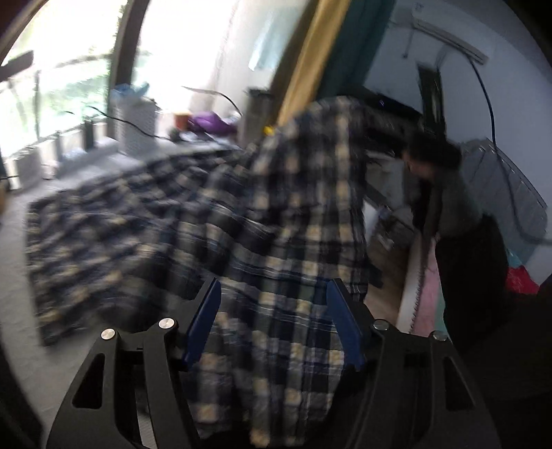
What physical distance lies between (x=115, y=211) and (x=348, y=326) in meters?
0.313

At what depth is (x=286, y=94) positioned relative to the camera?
2.394 ft

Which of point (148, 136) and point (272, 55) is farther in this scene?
point (272, 55)

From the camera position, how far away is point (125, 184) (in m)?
0.291

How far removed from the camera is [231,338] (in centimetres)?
17.1

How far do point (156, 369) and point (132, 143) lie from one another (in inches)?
19.66

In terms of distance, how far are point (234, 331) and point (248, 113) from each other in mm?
476

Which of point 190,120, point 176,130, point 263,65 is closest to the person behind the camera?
point 176,130

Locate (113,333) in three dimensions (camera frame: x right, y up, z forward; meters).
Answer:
(-0.059, -0.038, 0.054)

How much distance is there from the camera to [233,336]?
6.79 inches

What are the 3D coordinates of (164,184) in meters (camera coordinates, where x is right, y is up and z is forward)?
(-0.186, 0.077, 0.317)

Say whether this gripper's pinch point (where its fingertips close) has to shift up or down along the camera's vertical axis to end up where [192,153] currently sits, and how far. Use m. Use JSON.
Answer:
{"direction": "up", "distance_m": 0.205}

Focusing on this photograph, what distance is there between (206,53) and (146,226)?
237.5 centimetres

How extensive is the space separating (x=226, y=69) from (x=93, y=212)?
216.3cm

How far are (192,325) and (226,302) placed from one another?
0.131 m

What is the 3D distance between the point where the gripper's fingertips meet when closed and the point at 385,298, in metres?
1.302

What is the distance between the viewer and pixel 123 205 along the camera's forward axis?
253 millimetres

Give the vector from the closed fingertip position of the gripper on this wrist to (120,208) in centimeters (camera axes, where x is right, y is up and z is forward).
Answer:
(-22.4, 6.6, 11.8)

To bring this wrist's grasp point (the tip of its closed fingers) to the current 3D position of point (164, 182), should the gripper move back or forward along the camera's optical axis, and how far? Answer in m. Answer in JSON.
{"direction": "forward", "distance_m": 0.191}

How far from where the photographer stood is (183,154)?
41.2 cm

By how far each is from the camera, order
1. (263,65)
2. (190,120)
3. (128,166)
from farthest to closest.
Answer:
1. (263,65)
2. (190,120)
3. (128,166)

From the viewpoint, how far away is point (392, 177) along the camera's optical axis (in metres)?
1.715

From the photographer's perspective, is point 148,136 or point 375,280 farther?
point 375,280

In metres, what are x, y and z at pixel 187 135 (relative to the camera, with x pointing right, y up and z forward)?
(-0.235, 0.253, 0.495)

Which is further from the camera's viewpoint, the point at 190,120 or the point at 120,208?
the point at 190,120

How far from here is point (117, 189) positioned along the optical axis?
0.274 m

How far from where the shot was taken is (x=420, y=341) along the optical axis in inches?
2.26
